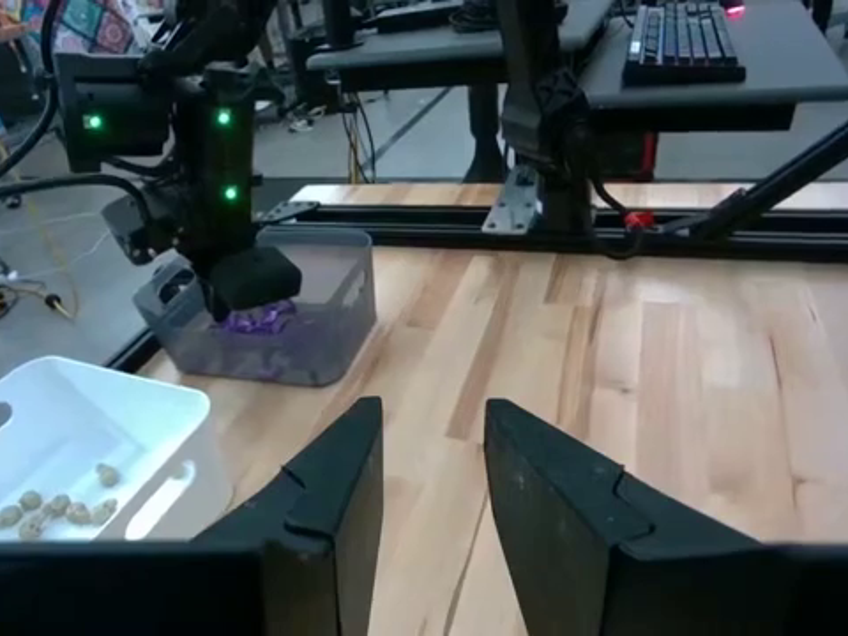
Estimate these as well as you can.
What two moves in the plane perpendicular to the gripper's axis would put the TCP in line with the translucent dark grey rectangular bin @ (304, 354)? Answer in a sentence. Go 76 mm left and 129 mm down.
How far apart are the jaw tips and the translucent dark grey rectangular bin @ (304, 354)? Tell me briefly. About 369 mm.
